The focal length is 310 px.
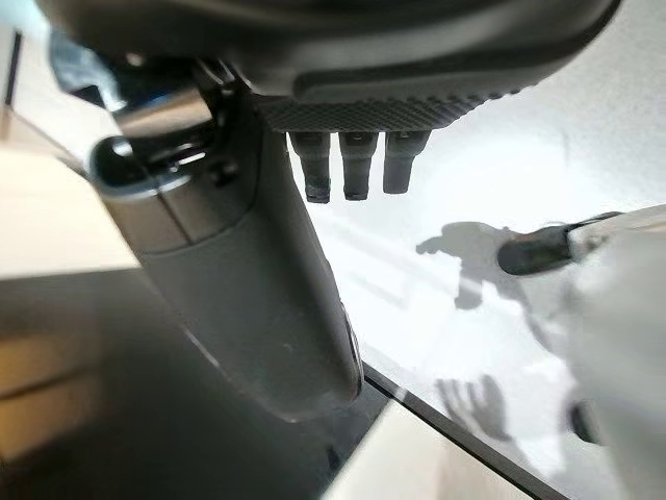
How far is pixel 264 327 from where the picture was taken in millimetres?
70

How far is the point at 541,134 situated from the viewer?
0.52 m

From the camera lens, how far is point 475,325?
0.57 meters

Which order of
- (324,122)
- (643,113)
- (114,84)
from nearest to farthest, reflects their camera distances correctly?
(114,84)
(324,122)
(643,113)

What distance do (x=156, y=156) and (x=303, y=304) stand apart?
0.04m

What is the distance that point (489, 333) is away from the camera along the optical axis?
0.56 meters

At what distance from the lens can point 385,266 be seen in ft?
2.06

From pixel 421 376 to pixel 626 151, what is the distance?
0.50m

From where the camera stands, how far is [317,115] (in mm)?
77

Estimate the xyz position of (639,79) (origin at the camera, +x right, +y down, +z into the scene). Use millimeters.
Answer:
(461, -272, 463)

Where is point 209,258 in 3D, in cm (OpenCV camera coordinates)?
(-2.3, 0.0, 5.9)

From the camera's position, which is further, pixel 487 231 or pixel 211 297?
pixel 487 231

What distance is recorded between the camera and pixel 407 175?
17.9cm

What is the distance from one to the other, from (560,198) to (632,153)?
4.48 inches

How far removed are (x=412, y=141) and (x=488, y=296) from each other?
0.50 metres

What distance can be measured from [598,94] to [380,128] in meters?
0.61

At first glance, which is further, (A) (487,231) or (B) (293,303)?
(A) (487,231)

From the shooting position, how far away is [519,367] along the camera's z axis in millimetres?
542

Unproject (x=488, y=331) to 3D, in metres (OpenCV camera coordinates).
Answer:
(0.276, 0.126, 0.558)

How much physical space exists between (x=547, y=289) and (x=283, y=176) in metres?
0.58

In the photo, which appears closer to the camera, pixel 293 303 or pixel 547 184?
pixel 293 303

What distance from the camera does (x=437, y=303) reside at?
0.59m

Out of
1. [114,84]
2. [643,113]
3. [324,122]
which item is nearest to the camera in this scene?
[114,84]
